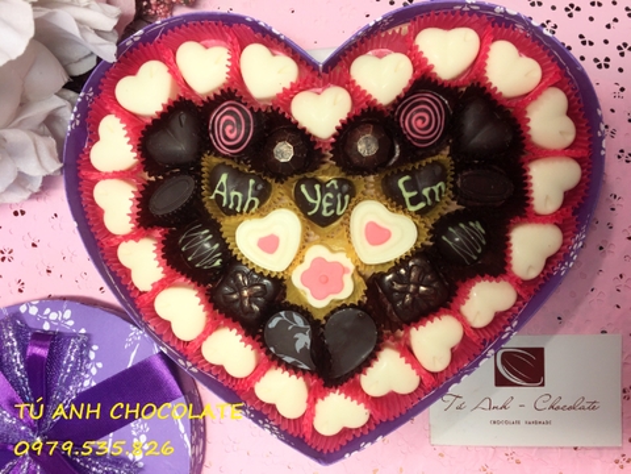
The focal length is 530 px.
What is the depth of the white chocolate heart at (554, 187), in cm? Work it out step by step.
Opposite edges: (551, 157), (551, 213)
Actual size ≈ 2.5 cm
Size in the image = 213 - 157 = 56 px
Depth = focal length * actual size / size in the image = 530 * 2.5 / 56 = 23.7 cm
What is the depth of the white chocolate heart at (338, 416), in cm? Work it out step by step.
Opposite edges: (314, 414), (369, 414)
Actual size ≈ 2.7 cm
Size in the image = 369 - 314 = 55 px
Depth = focal length * actual size / size in the image = 530 * 2.7 / 55 = 26.0 cm
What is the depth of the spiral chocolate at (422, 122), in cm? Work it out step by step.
Opposite edges: (422, 90), (422, 148)
Actual size ≈ 2.6 cm
Size in the image = 148 - 90 = 58 px
Depth = focal length * actual size / size in the image = 530 * 2.6 / 58 = 23.8 cm
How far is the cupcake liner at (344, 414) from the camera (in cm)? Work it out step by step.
Opposite edges: (313, 411), (370, 411)
Actual size ≈ 2.7 cm
Size in the image = 370 - 313 = 57 px
Depth = focal length * actual size / size in the image = 530 * 2.7 / 57 = 25.1 cm
